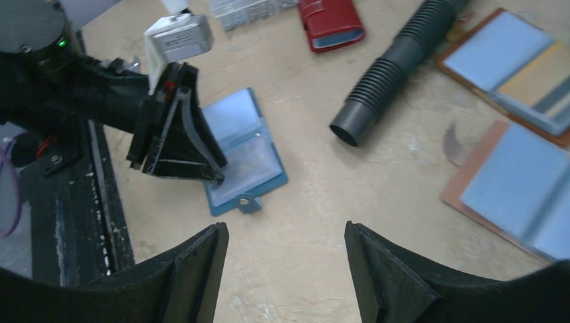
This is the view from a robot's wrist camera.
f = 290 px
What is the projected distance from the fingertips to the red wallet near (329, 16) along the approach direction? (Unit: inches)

13.2 inches

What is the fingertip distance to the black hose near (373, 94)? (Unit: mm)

220 millimeters

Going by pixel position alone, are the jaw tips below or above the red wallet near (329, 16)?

below

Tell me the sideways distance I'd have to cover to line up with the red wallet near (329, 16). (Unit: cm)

6.0 centimeters to the right

